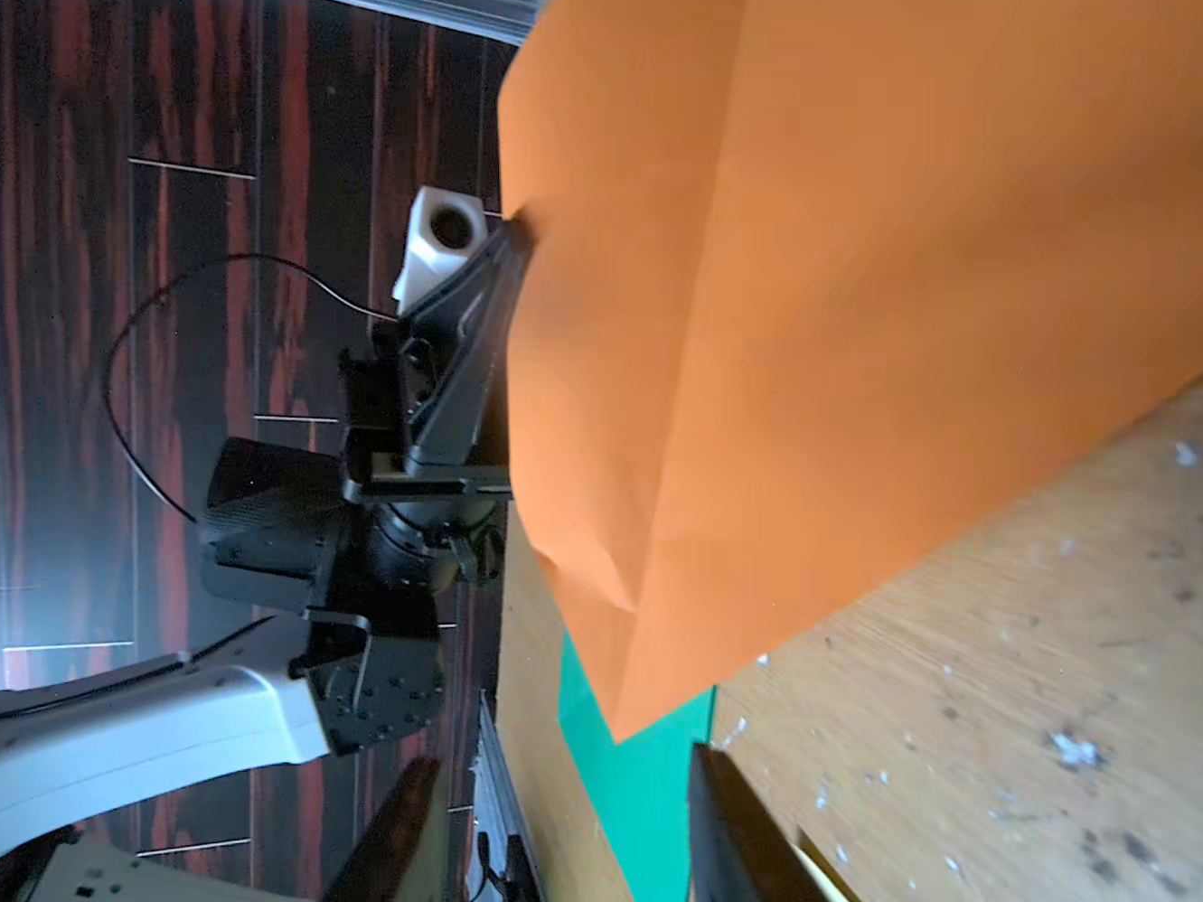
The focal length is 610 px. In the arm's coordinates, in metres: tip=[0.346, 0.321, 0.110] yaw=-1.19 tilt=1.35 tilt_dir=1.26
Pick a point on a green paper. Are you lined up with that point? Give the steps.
Green paper: pixel (639, 772)
Where the gripper would land if lowered straight down: (1041, 745)
Offset right in the picture ≈ -0.207 m
Offset up in the picture ≈ -0.058 m
Picture right, in the arm's axes = (cos(yaw), sin(yaw)) = (cos(-1.19), sin(-1.19)) = (0.372, -0.928)
Picture up, in the arm's axes = (-sin(yaw), cos(yaw)) = (0.928, 0.372)
Move = offset right × picture right + offset up × picture up = -0.207 × (0.372, -0.928) + (-0.058) × (0.928, 0.372) = (-0.131, 0.171) m
New position = tip + move = (0.346, 0.321) + (-0.131, 0.171) = (0.215, 0.492) m
Length of the move = √((-0.131)² + 0.171²) = 0.215 m
Lined up (within 0.02 m)? 0.215 ≥ 0.02, so no
